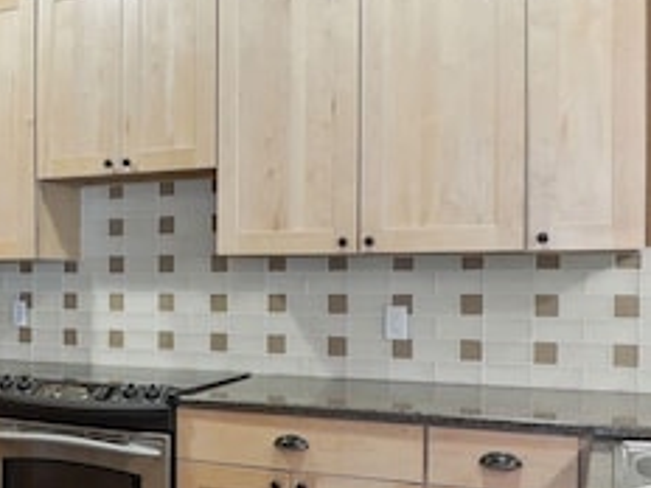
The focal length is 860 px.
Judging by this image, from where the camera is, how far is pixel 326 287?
3.09 meters

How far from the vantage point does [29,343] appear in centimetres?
350

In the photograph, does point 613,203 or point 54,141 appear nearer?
point 613,203

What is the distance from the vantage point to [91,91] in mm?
3045

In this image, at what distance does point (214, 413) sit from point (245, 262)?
0.74 meters

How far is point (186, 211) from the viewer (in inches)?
129

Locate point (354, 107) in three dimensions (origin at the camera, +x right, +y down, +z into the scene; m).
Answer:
(0.07, -0.42, 2.74)

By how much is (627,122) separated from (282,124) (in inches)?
39.1

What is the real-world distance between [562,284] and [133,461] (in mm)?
1464

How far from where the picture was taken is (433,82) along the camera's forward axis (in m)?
2.68

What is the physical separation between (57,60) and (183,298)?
102cm

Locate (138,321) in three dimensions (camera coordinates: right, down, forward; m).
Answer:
(-0.76, 0.31, 3.34)

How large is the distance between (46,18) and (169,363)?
1404 millimetres

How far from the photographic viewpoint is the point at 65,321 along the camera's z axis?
3.45 metres

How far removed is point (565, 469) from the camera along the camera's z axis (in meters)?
2.31

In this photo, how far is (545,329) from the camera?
2869 mm

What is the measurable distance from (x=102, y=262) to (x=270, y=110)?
3.48 feet

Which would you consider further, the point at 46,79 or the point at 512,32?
the point at 46,79

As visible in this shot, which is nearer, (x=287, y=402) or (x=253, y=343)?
(x=287, y=402)

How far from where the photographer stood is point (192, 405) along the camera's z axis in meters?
2.62

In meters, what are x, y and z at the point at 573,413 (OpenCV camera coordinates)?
(0.64, 0.45, 2.42)
